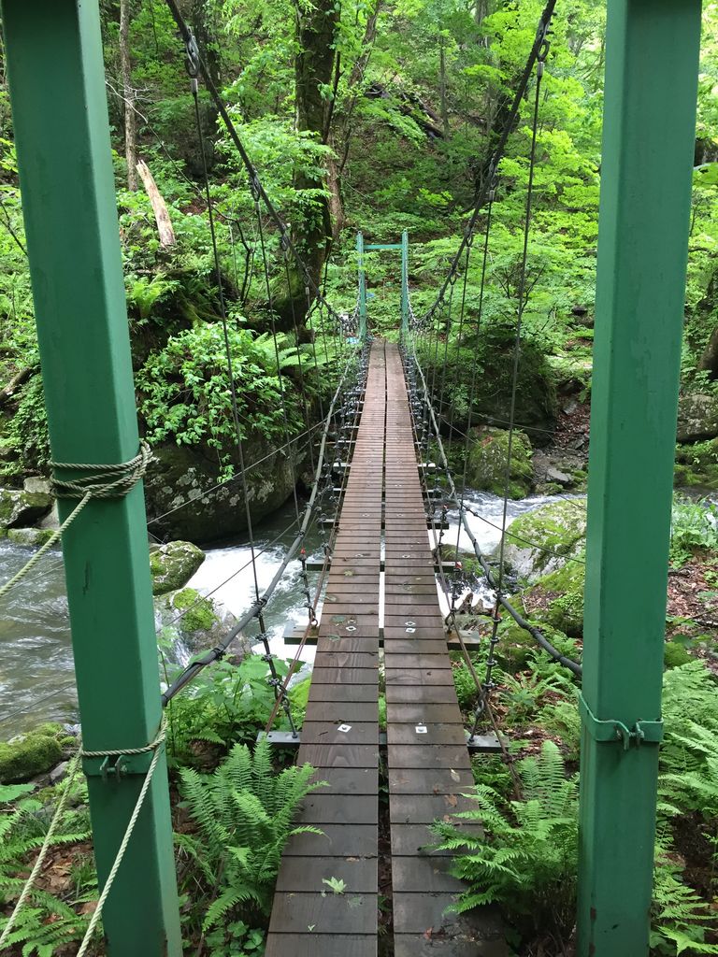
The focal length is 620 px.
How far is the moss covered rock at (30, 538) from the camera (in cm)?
499.6
